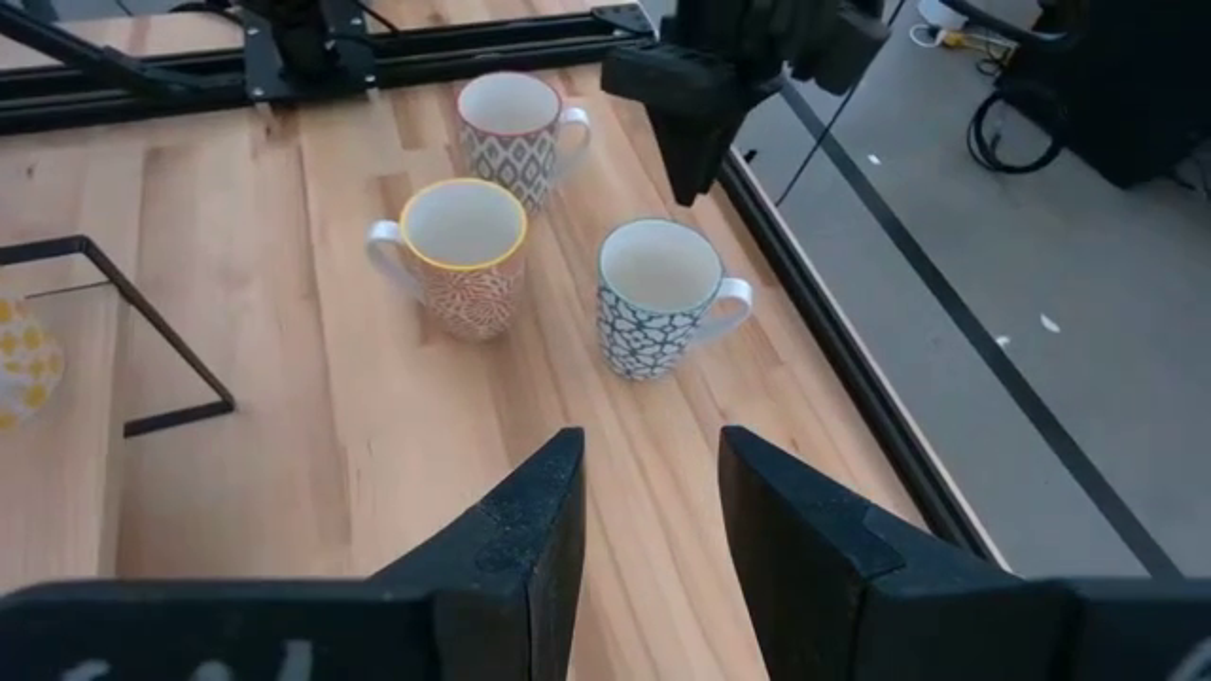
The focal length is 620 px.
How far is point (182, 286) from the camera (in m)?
0.500
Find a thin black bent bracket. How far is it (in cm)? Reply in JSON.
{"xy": [48, 248], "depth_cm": 29.1}
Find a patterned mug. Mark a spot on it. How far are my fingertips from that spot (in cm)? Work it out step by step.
Where the fingertips would meet: pixel (662, 453), depth ≈ 10.9 cm
Patterned mug: pixel (447, 252), depth ≈ 44.6 cm
Forward = object depth - fingertip depth = 44.6 - 10.9 = 33.7 cm
Right of the fingertips ≈ -12.2 cm
Down from the fingertips ≈ -8.7 cm
Straight-line distance = √(forward² + right² + down²) = √(33.7² + (-12.2)² + (-8.7)²) = 36.9 cm
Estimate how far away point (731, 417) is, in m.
0.484
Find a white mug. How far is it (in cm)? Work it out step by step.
Pixel: (515, 114)
Edges: (460, 92), (566, 169)
Apparent span = √((566 - 460)² + (169 - 92)²) = 131 px
True span ≈ 10.6 cm
Distance = focal length · true span / apparent span = 620 · 10.6 / 131 = 50.2 cm
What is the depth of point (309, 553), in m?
0.398
